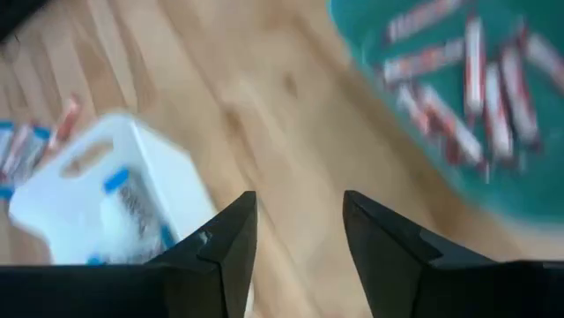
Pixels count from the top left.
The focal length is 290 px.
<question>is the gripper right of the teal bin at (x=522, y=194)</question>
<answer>No</answer>
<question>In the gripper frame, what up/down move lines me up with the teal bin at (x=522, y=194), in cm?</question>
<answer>Shift 3.6 cm down.</answer>
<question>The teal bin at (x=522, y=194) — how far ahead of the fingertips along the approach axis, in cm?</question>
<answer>7.5 cm or so.</answer>
